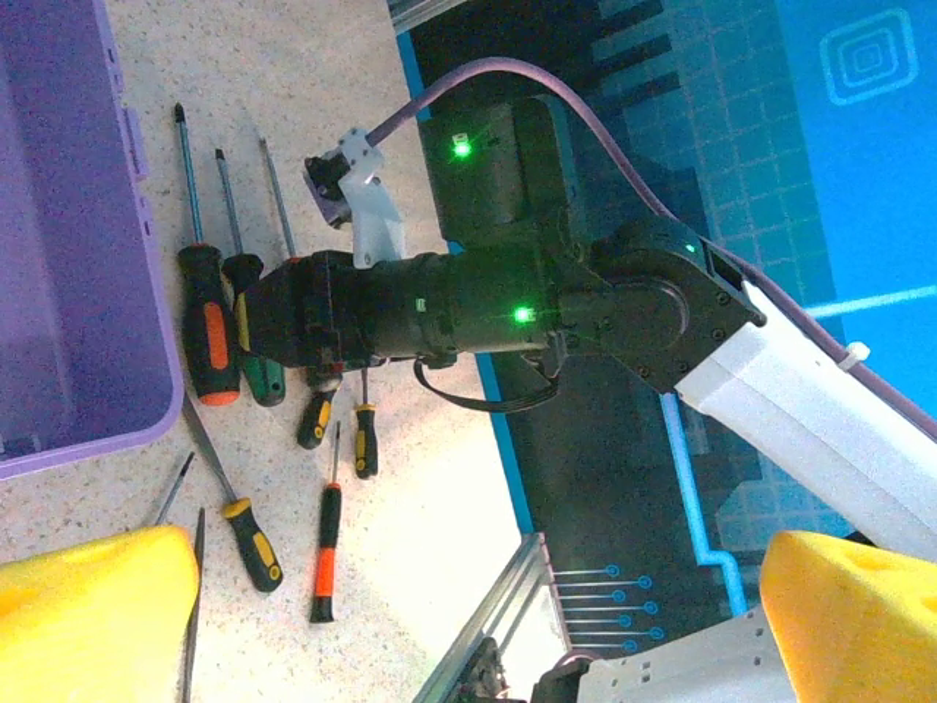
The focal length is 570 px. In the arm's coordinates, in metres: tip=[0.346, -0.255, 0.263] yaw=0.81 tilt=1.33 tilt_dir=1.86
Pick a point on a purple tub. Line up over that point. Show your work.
Purple tub: at (59, 220)
Going straight down, the gripper lands: left of the image
Offset right in the image ≈ 0.000 m
Offset up in the image ≈ 0.170 m
Image right, in the arm's axes = (cos(yaw), sin(yaw)) = (cos(0.81), sin(0.81)) = (0.689, 0.724)
Image up, in the arm's axes = (-sin(yaw), cos(yaw)) = (-0.724, 0.689)
Move = offset right · image right + offset up · image up = 0.000 · (0.689, 0.724) + 0.170 · (-0.724, 0.689) = (-0.123, 0.117) m
Goal = tip + move = (0.346, -0.255) + (-0.123, 0.117) = (0.223, -0.138) m
Length of the move = √((-0.123)² + 0.117²) = 0.170 m
Lined up before moving (within 0.02 m)? 0.170 ≥ 0.02, so no
